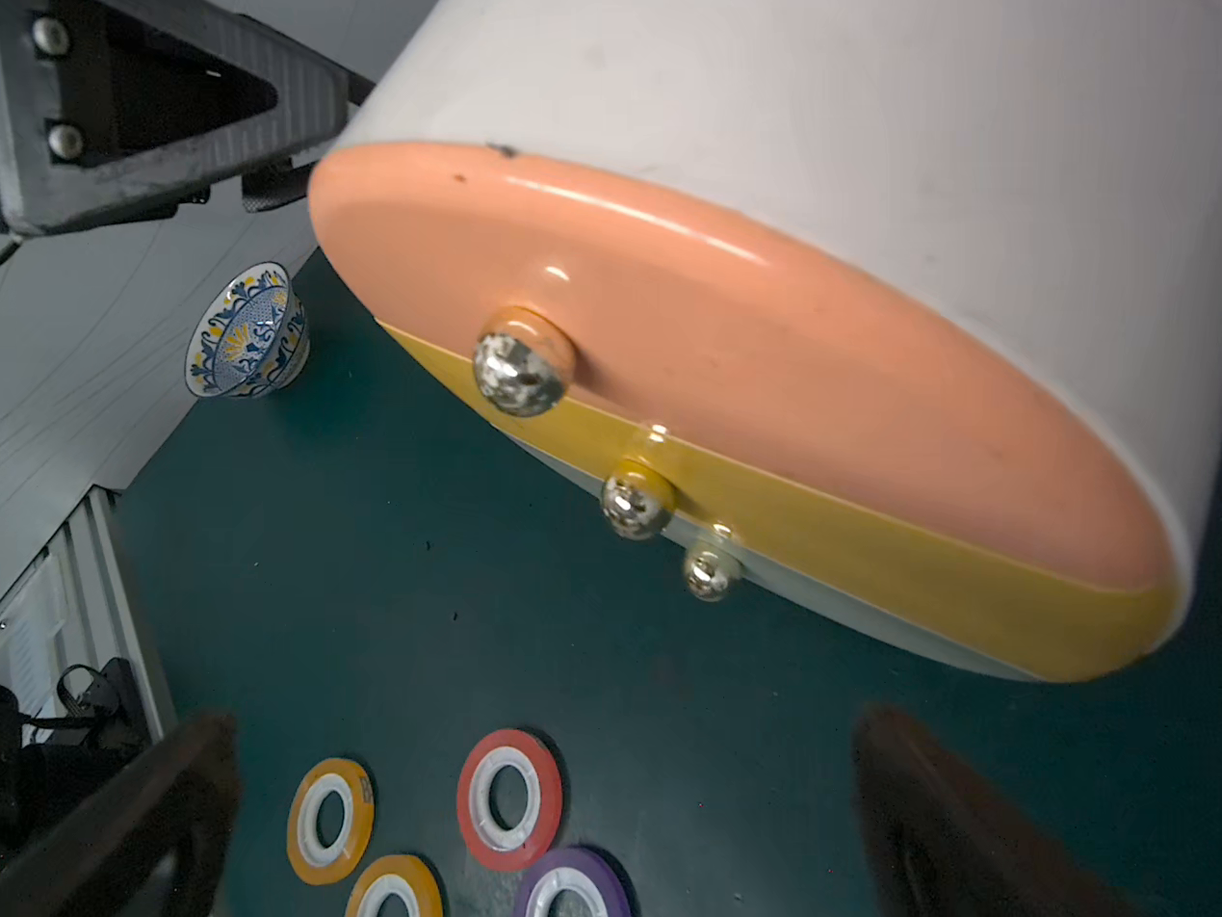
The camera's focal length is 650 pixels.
**If a robot planned a grasp for the red roll at (512, 848) assuming it was the size of the shiny knob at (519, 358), would it underestimate or overestimate the object's width?**
underestimate

**With fake shallow focus locked on the nearest part of the scene, which of the shiny knob or the red roll at (512, 848) would look crisper?**
the shiny knob

**Flicking between left and right images of a stereo camera here, which would appear to jump less: the purple tape roll at (570, 868) or the shiny knob?**
the purple tape roll

